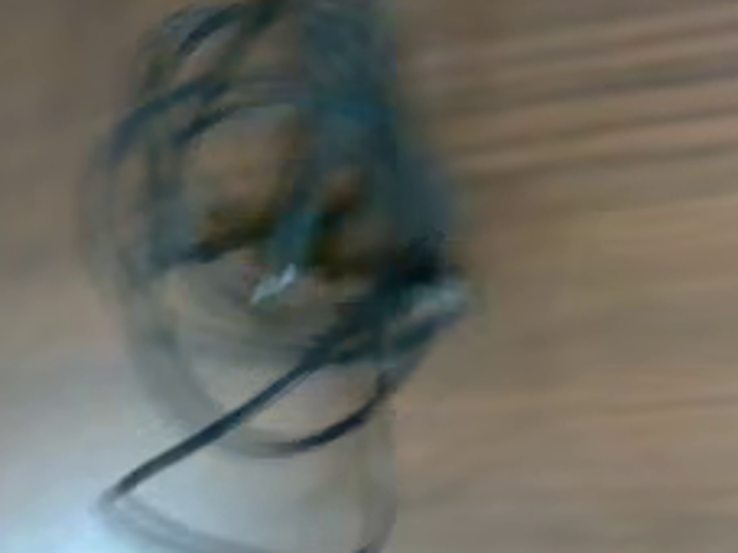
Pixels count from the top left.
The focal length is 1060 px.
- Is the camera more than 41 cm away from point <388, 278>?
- No.
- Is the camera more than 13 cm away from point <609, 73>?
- Yes.
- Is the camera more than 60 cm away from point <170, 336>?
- No.
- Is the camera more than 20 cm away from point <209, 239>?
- Yes.
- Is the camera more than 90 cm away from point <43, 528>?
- No.
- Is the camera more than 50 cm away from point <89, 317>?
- No.
